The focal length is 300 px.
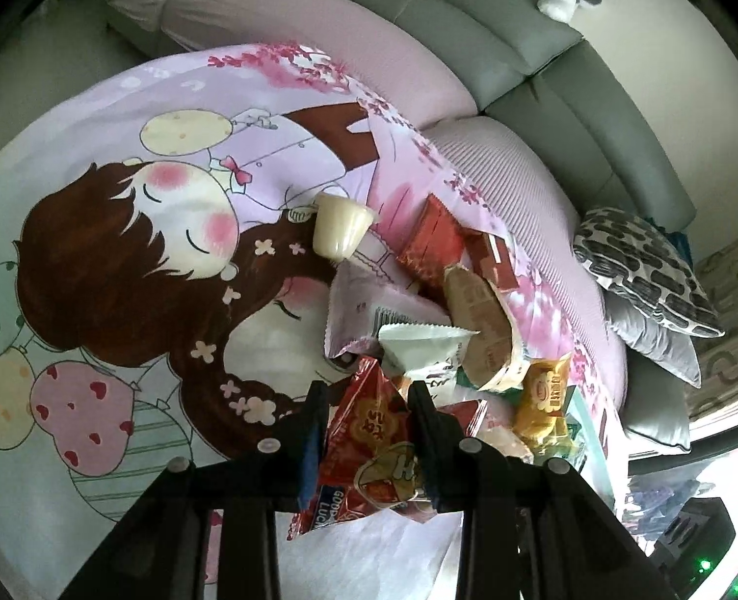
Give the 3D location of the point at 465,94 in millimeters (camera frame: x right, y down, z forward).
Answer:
(276, -590, 685)

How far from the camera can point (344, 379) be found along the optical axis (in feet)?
0.596

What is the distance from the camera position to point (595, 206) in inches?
24.30

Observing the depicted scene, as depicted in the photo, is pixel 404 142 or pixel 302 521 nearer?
pixel 302 521

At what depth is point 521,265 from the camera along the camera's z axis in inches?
14.15

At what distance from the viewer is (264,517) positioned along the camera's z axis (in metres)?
0.050

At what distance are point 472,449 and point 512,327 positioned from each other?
0.136 metres

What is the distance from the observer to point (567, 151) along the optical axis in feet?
2.321

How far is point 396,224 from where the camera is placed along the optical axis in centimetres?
25.2

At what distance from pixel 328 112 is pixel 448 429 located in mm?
290

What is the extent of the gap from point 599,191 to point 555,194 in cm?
32.8

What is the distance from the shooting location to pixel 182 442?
11.9cm

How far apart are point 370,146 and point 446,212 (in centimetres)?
10.3

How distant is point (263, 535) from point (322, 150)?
25.3 cm

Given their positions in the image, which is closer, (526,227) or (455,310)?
(455,310)

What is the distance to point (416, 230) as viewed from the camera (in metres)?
0.255

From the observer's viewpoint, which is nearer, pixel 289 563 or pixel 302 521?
pixel 302 521

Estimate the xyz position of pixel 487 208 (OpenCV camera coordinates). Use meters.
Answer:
(0.154, -0.120, 0.362)

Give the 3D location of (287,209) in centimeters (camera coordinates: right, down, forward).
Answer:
(-5.6, -6.3, 19.8)

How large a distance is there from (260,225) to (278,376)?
0.320 ft

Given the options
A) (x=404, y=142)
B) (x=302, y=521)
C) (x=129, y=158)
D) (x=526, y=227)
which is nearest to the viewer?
(x=302, y=521)

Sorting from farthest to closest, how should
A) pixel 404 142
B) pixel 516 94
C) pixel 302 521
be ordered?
pixel 516 94, pixel 404 142, pixel 302 521

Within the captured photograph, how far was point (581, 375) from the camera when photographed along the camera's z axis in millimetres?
368
